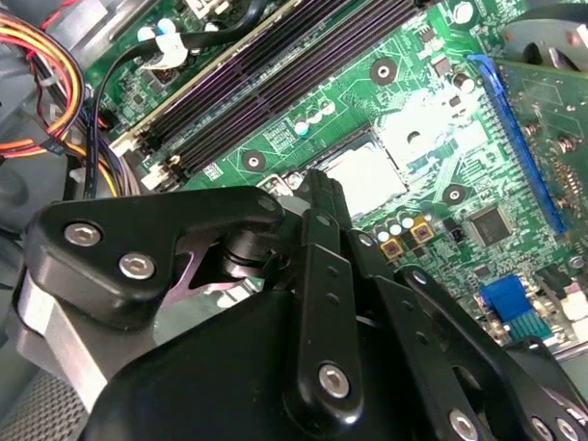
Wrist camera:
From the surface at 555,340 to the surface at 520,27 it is 16.7 centimetres.
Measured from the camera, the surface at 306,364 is 6.4 centimetres away.
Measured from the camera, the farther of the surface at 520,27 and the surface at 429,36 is the surface at 429,36.
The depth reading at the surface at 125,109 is 18.5 centimetres.
